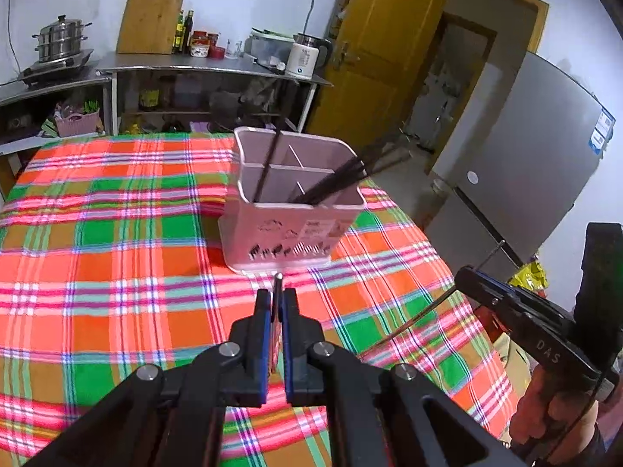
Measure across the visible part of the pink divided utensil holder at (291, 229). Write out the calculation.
Actual size ≈ 17.3 cm
Edge pixels: (284, 271), (301, 133)
Size in the image = √((301 - 284)² + (271 - 133)²) = 139 px
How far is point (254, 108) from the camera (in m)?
1.52
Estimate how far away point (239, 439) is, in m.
0.18
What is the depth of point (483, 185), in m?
0.85
